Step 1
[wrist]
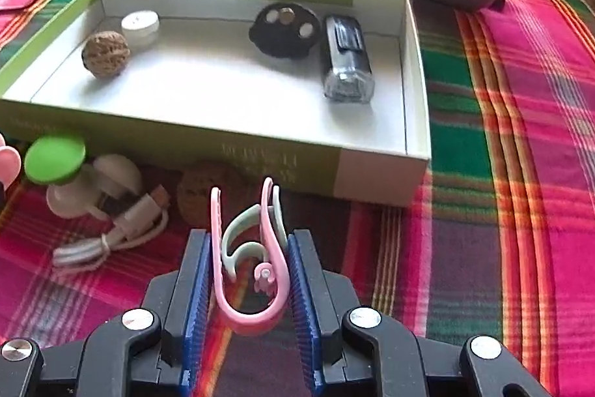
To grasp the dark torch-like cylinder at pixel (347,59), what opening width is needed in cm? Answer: 2.3 centimetres
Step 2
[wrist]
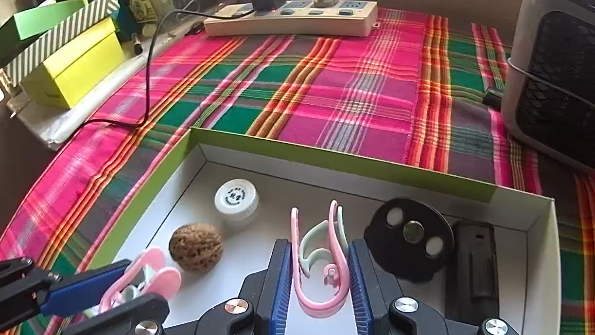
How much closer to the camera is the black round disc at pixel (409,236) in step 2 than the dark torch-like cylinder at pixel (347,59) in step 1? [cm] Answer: 7.5 centimetres
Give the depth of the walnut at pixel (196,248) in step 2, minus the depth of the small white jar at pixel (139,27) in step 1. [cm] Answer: -11.2 centimetres
